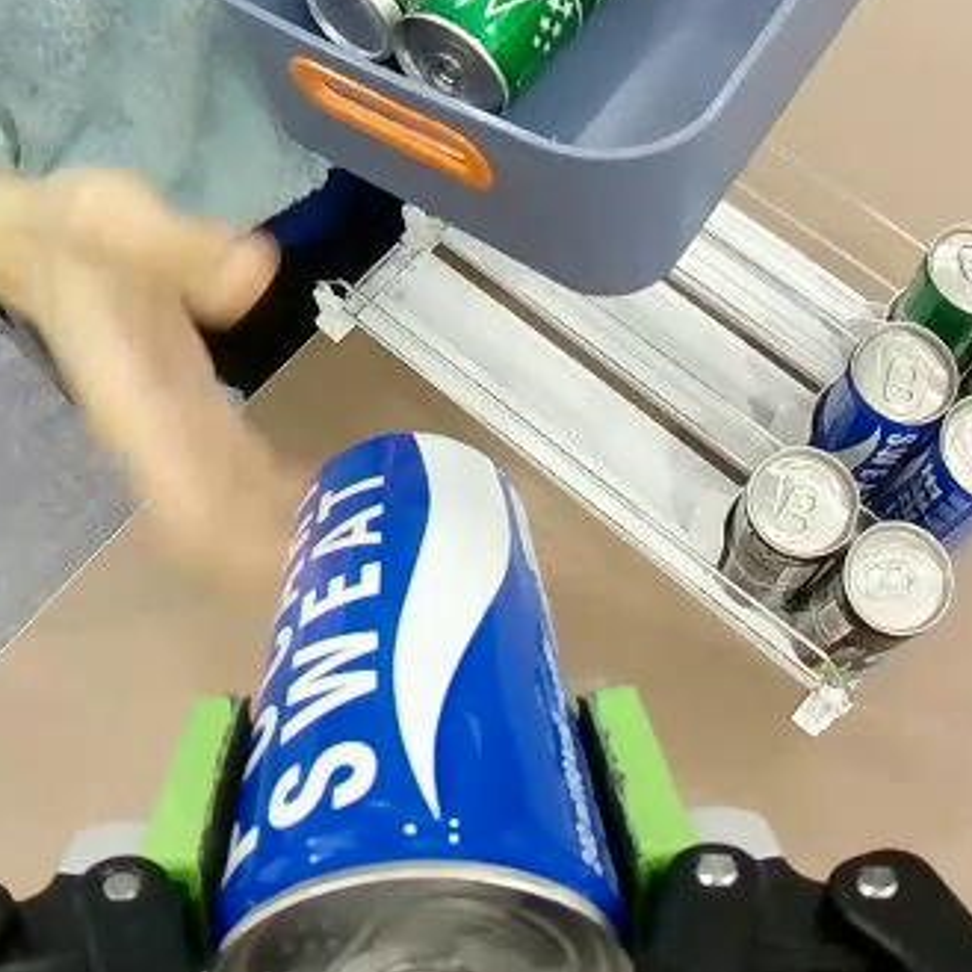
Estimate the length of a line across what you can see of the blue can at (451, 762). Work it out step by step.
Real size: about 4.1 cm
Opposite edges: (246, 762), (583, 762)
Apparent size = 583 - 246 = 337 px
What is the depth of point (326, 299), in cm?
63.4
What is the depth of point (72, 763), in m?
0.565
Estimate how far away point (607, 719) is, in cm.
13.6
